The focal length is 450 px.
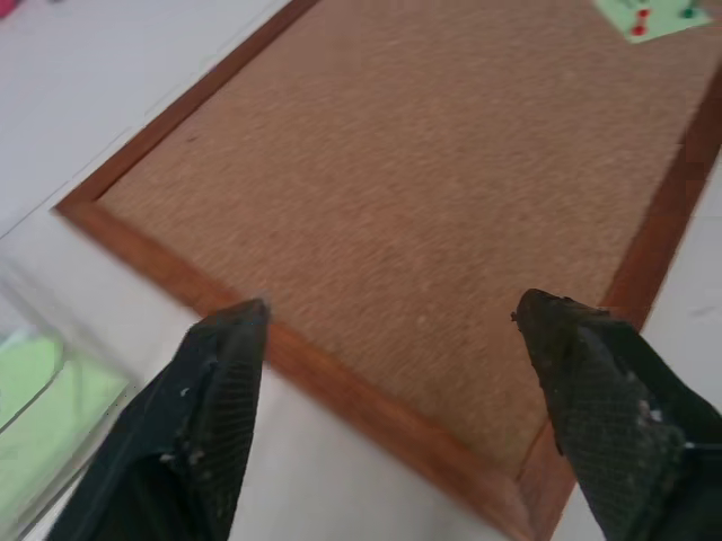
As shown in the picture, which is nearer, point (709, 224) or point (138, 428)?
point (138, 428)

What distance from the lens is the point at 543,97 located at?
253 millimetres

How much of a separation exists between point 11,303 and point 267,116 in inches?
7.11

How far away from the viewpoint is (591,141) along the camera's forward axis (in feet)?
0.77

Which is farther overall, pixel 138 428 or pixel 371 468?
pixel 371 468

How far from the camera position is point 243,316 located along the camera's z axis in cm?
8.9

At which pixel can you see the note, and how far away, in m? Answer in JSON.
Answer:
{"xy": [654, 17], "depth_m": 0.273}

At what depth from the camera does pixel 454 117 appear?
0.833 ft

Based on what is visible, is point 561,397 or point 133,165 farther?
point 133,165

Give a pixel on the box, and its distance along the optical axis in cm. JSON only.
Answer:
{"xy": [44, 388], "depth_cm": 20.8}

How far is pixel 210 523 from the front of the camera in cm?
6.4

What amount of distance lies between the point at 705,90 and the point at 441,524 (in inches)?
10.40

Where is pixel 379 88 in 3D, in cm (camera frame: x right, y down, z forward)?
(1.2, -11.7, 27.4)

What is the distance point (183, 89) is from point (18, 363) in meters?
0.21

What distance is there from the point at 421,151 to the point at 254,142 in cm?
10.1

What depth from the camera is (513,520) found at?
0.520ft

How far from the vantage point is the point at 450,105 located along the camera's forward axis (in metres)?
0.26

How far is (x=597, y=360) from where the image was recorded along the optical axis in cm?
7.0

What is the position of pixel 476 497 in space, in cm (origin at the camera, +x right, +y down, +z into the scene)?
(4.3, 8.3, 16.4)
